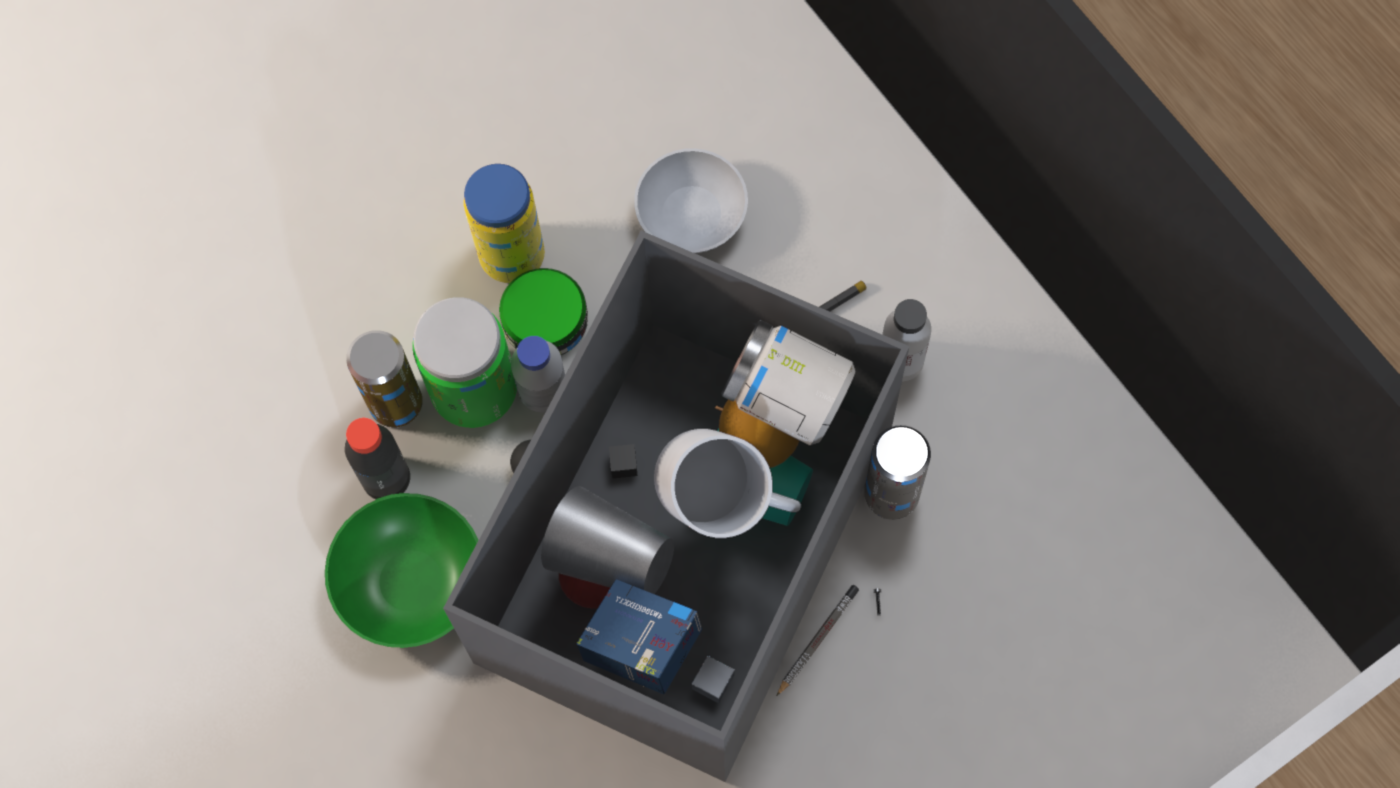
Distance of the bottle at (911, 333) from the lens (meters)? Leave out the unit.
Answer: 2.01
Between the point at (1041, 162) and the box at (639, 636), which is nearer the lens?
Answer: box at (639, 636)
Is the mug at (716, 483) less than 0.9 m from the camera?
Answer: no
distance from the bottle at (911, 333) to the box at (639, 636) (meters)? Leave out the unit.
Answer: 0.39
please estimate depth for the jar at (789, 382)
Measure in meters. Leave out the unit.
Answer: 1.87
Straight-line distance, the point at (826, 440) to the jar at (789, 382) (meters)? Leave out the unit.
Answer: 0.23
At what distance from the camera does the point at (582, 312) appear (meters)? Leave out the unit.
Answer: 2.11
